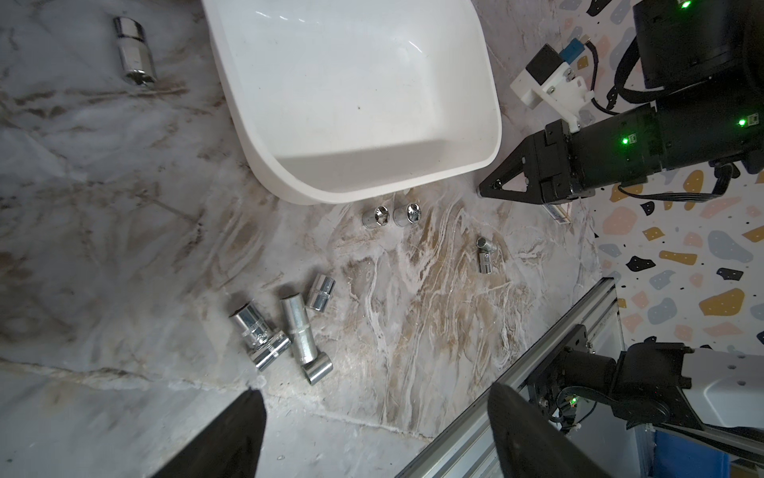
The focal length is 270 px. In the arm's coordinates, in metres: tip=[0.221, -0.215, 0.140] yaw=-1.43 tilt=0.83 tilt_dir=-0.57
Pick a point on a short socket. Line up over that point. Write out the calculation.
Short socket: pixel (375, 218)
Where the gripper would land: (284, 344)
Offset right in the image ≈ 0.076 m
Offset up in the image ≈ 0.092 m
Image right, in the arm's axes = (cos(yaw), sin(yaw)) = (cos(-1.43), sin(-1.43)) = (0.140, -0.990)
Image up, in the arm's axes = (-sin(yaw), cos(yaw)) = (0.990, 0.140)
Move = offset right × image right + offset up × image up = 0.076 × (0.140, -0.990) + 0.092 × (0.990, 0.140) = (0.102, -0.062) m
Target = tip + move = (0.221, -0.215) + (0.102, -0.062) = (0.323, -0.277) m
Length of the move = √(0.102² + (-0.062)²) = 0.119 m
Lined up before moving (within 0.02 m)? 0.119 ≥ 0.02, so no
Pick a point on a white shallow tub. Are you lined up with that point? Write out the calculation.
White shallow tub: pixel (359, 88)
Where the gripper would land: (284, 344)
Offset right in the image ≈ 0.063 m
Offset up in the image ≈ 0.209 m
Image right, in the arm's axes = (cos(yaw), sin(yaw)) = (cos(-1.43), sin(-1.43)) = (0.140, -0.990)
Image up, in the arm's axes = (-sin(yaw), cos(yaw)) = (0.990, 0.140)
Move = offset right × image right + offset up × image up = 0.063 × (0.140, -0.990) + 0.209 × (0.990, 0.140) = (0.216, -0.033) m
Target = tip + move = (0.221, -0.215) + (0.216, -0.033) = (0.437, -0.248) m
Length of the move = √(0.216² + (-0.033)²) = 0.219 m
Lined up (within 0.02 m)? 0.219 ≥ 0.02, so no
